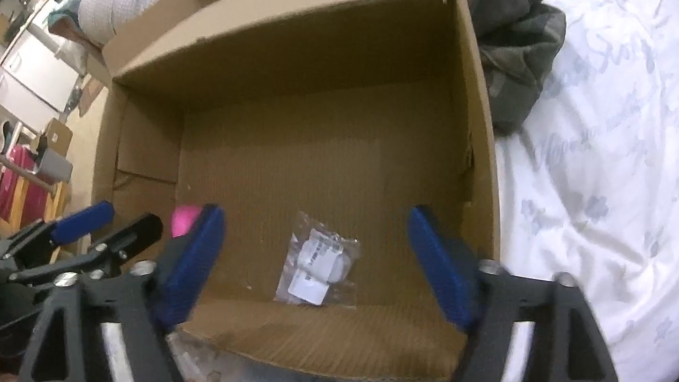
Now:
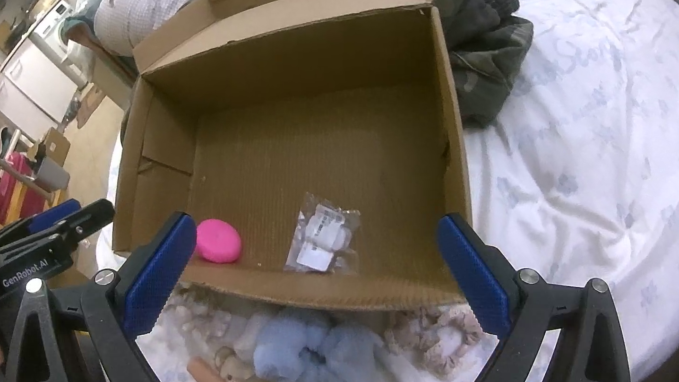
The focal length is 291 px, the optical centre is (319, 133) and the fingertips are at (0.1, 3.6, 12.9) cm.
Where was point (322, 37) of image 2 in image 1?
[318, 28]
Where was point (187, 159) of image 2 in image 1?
[171, 165]
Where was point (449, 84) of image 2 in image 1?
[478, 89]
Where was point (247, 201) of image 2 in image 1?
[235, 218]
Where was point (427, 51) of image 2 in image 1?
[448, 45]
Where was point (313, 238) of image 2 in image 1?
[306, 267]
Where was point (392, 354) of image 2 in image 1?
out of view
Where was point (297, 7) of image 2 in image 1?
out of view
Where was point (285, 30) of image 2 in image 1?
[273, 20]
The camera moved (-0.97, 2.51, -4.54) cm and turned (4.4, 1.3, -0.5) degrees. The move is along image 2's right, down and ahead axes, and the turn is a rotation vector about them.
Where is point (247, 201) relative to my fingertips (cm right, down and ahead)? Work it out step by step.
Match in image 1: (235, 218)
Lens distortion: small
With the camera's turn undone = (235, 218) rotated by (-4.4, -1.3, 0.5) degrees = (225, 243)
Disparity in y = 243 - 201 = 42 px
Pixels from centre = 243 - 133 = 110 px
Depth = (focal length * move down - pixels from centre * move ahead) / disparity = (291 * 2.51 - 110 * (-4.54)) / 42 = (730.41 - (-499.4)) / 42 = 1229.81 / 42 = 29.3 cm
Right of the camera: about -7.5 cm
Down from the camera: about 7.2 cm
From the fingertips = (right, down, depth) - fingertips = (-7.5, 7.2, 29.3) - (0.1, 3.6, 12.9) = (-7.6, 3.6, 16.4) cm
Between the fingers? no
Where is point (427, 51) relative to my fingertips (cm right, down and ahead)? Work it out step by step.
Match in image 1: (448, 45)
Lens distortion: significant, but it mostly cancels in the depth
With the camera's turn undone = (448, 45) rotated by (-4.4, -1.3, 0.5) degrees = (438, 71)
Disparity in y = 71 - 51 = 20 px
Pixels from centre = 71 - 133 = -62 px
Depth = (focal length * move down - pixels from centre * move ahead) / disparity = (291 * 2.51 - (-62) * (-4.54)) / 20 = (730.41 - 281.48) / 20 = 448.93 / 20 = 22.4 cm
Right of the camera: about 9.1 cm
Down from the camera: about -6.8 cm
From the fingertips = (right, down, depth) - fingertips = (9.1, -6.8, 22.4) - (0.1, 3.6, 12.9) = (9.0, -10.4, 9.5) cm
Between the fingers? no
